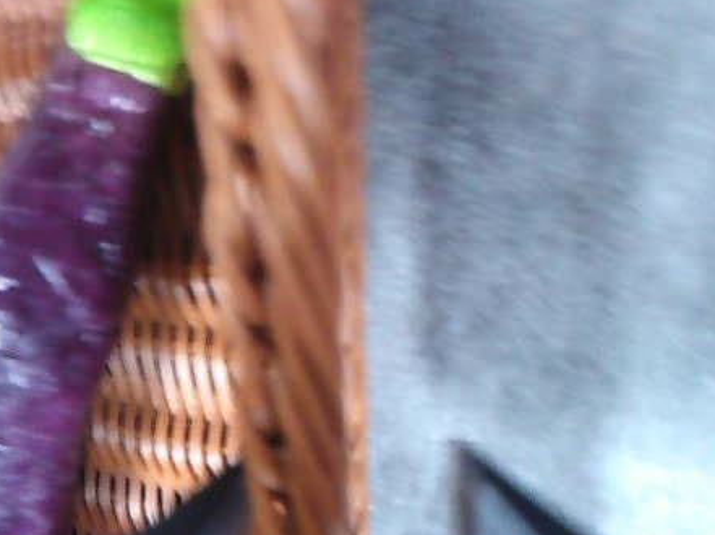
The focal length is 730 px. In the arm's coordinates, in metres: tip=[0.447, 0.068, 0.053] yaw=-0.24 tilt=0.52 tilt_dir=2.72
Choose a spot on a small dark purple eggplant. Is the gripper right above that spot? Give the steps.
Small dark purple eggplant: at (25, 321)
Spot straight below the gripper: (456, 419)
Offset right in the image: about -0.060 m
Offset up in the image: about 0.026 m
Image right, in the arm's axes = (cos(yaw), sin(yaw)) = (cos(-0.24), sin(-0.24)) = (0.971, -0.238)
Image up, in the arm's axes = (-sin(yaw), cos(yaw)) = (0.238, 0.971)
Move = offset right * image right + offset up * image up = -0.060 * (0.971, -0.238) + 0.026 * (0.238, 0.971) = (-0.052, 0.040) m
Goal = tip + move = (0.447, 0.068) + (-0.052, 0.040) = (0.395, 0.108) m
Length of the move = sqrt((-0.052)^2 + 0.040^2) = 0.066 m
Lined up (within 0.02 m)? 0.066 >= 0.02, so no
